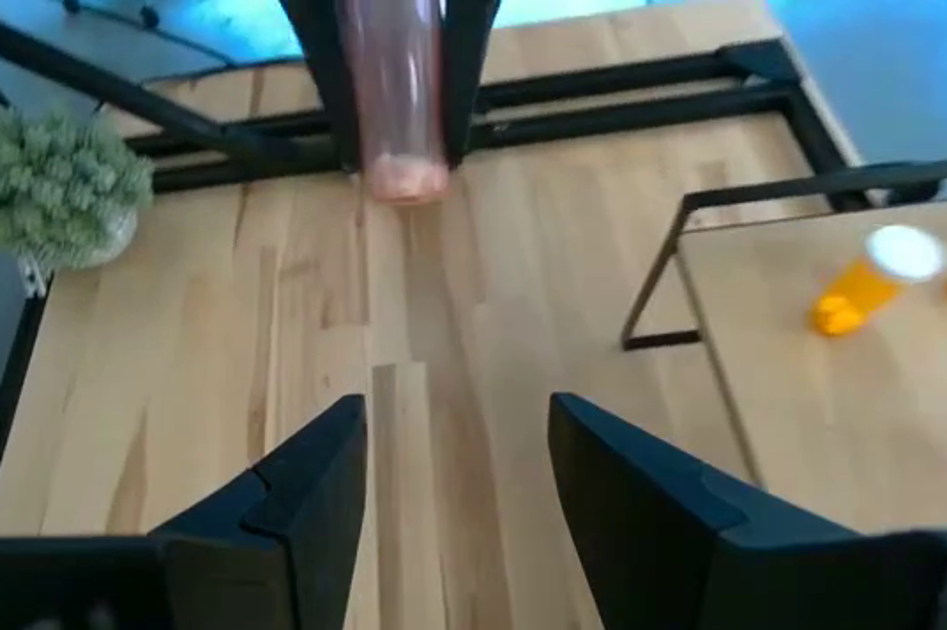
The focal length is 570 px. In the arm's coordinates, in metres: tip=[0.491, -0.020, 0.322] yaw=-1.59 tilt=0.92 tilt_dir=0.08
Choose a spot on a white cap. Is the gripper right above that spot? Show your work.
White cap: pixel (905, 249)
Going straight down, the gripper lands at: (491, 595)
Gap right in the picture: about 0.183 m
Gap up in the picture: about 0.107 m
Picture right, in the arm's axes = (cos(yaw), sin(yaw)) = (cos(-1.59), sin(-1.59)) = (-0.019, -1.000)
Picture up, in the arm's axes = (-sin(yaw), cos(yaw)) = (1.000, -0.019)
Move = gap right * picture right + gap up * picture up = 0.183 * (-0.019, -1.000) + 0.107 * (1.000, -0.019) = (0.104, -0.185) m
New position = tip + move = (0.491, -0.020) + (0.104, -0.185) = (0.595, -0.205) m
Length of the move = sqrt(0.104^2 + (-0.185)^2) = 0.212 m
Lined up (within 0.02 m)? 0.212 >= 0.02, so no
